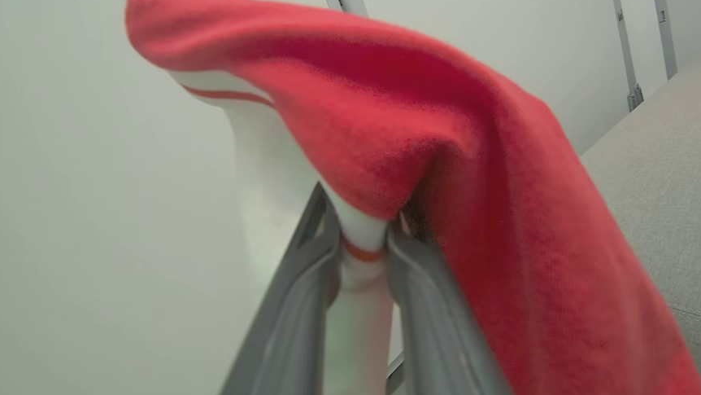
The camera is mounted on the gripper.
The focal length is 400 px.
Tell me which of pixel x=686, y=258 and pixel x=107, y=151 sits nearer to the lens. Return JSON. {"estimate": "pixel x=686, y=258"}
Between pixel x=530, y=54 and pixel x=15, y=266, how far is it? I need it in centimetres. Return JSON. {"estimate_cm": 111.0}
Could you estimate how much farther pixel x=133, y=370 is from the camera than pixel x=15, y=266? I need it in centimetres. Return JSON. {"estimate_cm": 8.8}
How far away does pixel x=571, y=30 sit from the point where this was shot? I need it in centimetres. Return JSON. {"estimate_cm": 109.0}
Could you estimate how far pixel x=530, y=54 is from the camera? I need it in centimetres. Return JSON. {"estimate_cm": 99.5}
please estimate depth for pixel x=207, y=130
I need it in centimetres. Return JSON. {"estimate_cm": 59.2}
Roughly how far is pixel x=207, y=130 from pixel x=133, y=370 in the actual scene? I need it in centimetres. Return JSON. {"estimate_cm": 34.9}
